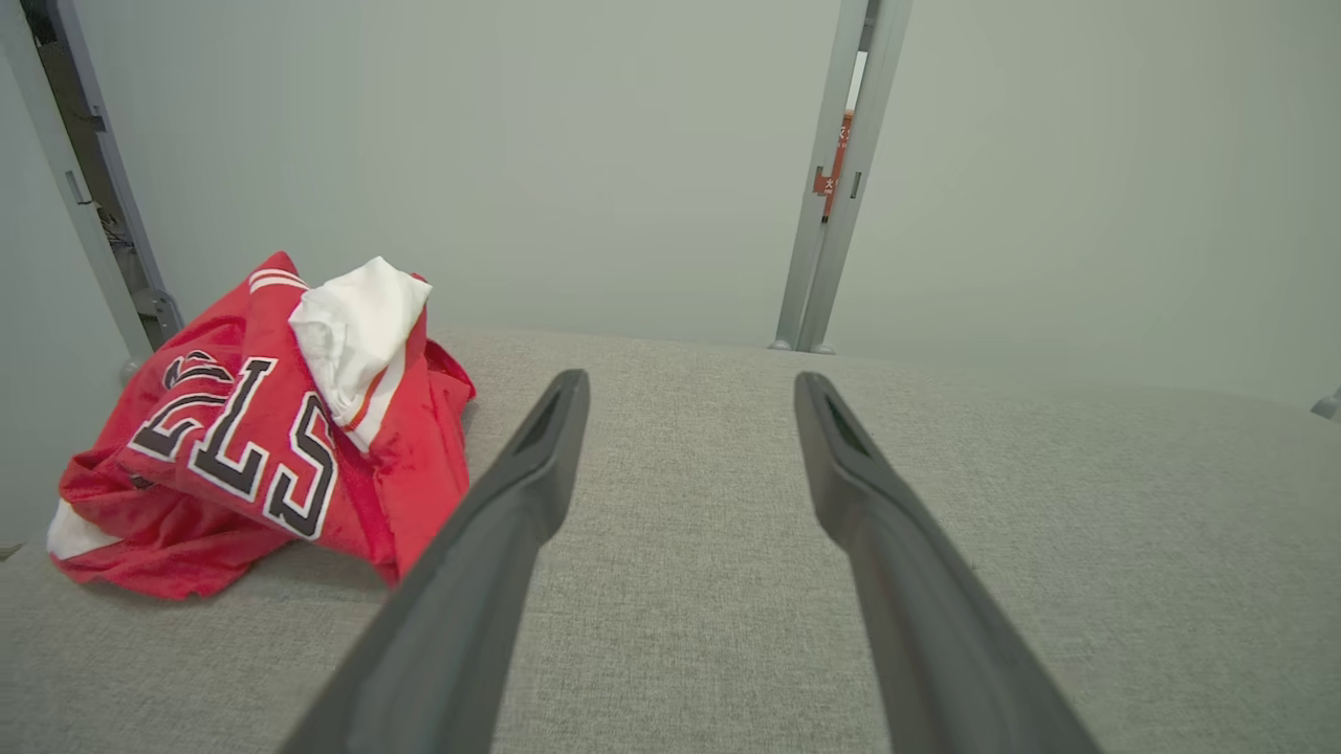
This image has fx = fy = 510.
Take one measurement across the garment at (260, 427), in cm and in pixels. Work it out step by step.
Actual size ≈ 19.0 cm
Opposite edges: (109, 419), (463, 438)
Apparent size = sqrt((463 - 109)^2 + (438 - 419)^2) = 355 px
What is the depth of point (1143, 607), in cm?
24.7
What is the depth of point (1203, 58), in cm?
58.5
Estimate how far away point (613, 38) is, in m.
0.598
